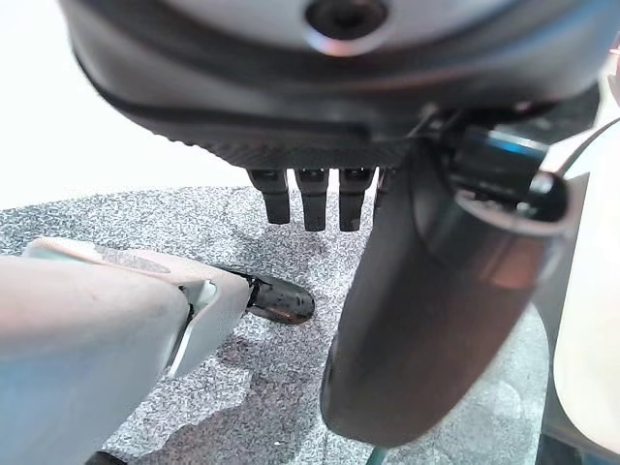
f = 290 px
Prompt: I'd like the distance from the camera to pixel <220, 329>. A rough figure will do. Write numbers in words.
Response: twenty-two centimetres

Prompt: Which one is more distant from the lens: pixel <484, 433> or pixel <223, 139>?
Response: pixel <484, 433>

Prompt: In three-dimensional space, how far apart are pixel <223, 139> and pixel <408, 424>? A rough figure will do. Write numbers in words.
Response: nine centimetres

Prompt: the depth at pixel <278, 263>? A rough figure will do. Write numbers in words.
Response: fifty centimetres

